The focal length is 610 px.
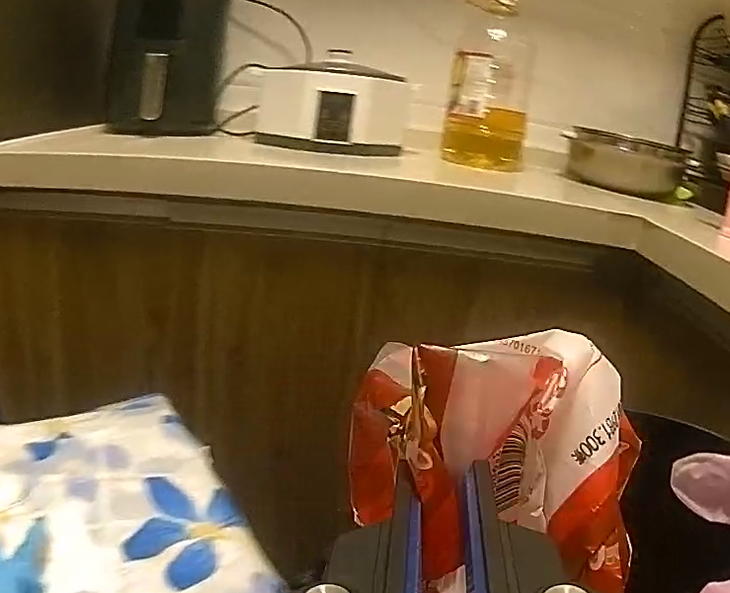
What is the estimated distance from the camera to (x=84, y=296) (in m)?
0.810

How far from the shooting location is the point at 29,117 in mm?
919

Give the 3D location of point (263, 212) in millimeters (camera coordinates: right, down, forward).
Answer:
(-132, -108, 779)

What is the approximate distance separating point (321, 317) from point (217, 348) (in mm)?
153

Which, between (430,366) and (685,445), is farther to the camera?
(685,445)

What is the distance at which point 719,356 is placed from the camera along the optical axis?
0.578 meters

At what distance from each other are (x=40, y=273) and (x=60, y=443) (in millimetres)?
472

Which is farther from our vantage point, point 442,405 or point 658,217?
point 658,217

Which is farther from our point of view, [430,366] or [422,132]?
[422,132]

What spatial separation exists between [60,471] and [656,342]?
2.259 feet

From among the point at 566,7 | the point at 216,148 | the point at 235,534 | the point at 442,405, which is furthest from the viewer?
the point at 566,7

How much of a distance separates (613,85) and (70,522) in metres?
1.328

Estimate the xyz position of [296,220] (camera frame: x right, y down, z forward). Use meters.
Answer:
(-0.089, -0.097, 0.783)

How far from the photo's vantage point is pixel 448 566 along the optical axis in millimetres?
112

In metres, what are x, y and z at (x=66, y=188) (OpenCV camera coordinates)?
(-0.403, -0.148, 0.744)

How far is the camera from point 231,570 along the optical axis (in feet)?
1.051

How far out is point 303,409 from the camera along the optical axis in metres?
0.864

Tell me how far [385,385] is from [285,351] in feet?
2.404

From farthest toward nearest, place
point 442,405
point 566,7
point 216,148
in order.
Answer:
point 566,7 → point 216,148 → point 442,405

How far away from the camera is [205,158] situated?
76.5cm

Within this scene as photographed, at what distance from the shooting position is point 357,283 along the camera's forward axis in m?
0.808

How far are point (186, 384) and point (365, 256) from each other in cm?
31.8

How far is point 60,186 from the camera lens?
74.3 centimetres
